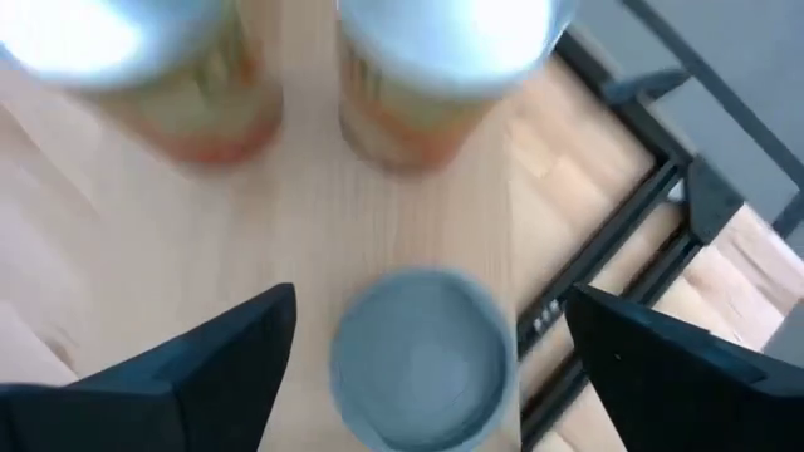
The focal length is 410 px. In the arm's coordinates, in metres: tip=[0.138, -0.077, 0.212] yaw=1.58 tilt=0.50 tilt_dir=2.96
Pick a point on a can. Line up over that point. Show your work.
Can: at (436, 57)
Where the gripper would land: (419, 294)
Gap right in the image ~ -0.002 m
Gap up in the image ~ 0.062 m
Image right, in the arm's axes = (cos(yaw), sin(yaw)) = (cos(1.58), sin(1.58)) = (-0.009, 1.000)
Image up, in the arm's axes = (-sin(yaw), cos(yaw)) = (-1.000, -0.009)
Move = gap right * image right + gap up * image up = -0.002 * (-0.009, 1.000) + 0.062 * (-1.000, -0.009) = (-0.062, -0.003) m
Target = tip + move = (0.138, -0.077) + (-0.062, -0.003) = (0.076, -0.080) m
Length of the move = sqrt((-0.062)**2 + (-0.003)**2) = 0.062 m
Lined up before moving (within 0.02 m)? 0.062 >= 0.02, so no
